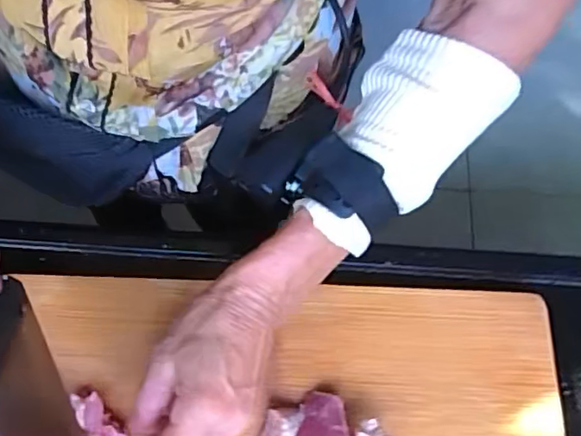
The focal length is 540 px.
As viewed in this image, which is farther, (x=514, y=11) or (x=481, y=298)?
(x=481, y=298)

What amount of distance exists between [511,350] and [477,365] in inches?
0.99

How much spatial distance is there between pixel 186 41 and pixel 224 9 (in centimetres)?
2.6

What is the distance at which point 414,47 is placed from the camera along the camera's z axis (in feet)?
1.073

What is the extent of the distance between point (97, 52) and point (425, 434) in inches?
12.97

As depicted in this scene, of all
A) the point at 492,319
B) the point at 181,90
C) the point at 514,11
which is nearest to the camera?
the point at 514,11

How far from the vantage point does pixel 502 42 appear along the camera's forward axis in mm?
312

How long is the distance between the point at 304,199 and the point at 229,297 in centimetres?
7.3

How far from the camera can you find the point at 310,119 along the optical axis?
370mm

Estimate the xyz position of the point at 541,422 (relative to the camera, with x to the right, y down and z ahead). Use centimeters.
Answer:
(16.3, 13.9, 40.2)

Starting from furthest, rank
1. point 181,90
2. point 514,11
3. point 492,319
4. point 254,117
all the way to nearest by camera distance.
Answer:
1. point 492,319
2. point 254,117
3. point 181,90
4. point 514,11

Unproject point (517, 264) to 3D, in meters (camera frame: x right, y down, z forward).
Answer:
(0.167, 0.037, 0.463)

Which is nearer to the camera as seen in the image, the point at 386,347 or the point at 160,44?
the point at 160,44

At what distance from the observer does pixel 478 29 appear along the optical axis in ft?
1.018

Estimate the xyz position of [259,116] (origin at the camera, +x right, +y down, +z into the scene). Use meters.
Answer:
(-0.025, -0.070, 0.386)

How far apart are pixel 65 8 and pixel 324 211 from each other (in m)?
0.179

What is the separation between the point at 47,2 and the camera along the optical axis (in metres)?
0.277

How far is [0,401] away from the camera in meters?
0.243

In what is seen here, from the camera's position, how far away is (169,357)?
0.298 m

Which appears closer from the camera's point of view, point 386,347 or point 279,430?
point 279,430

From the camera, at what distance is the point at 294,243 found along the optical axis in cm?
31.5

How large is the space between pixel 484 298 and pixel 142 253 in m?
0.259

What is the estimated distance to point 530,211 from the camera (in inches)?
58.56
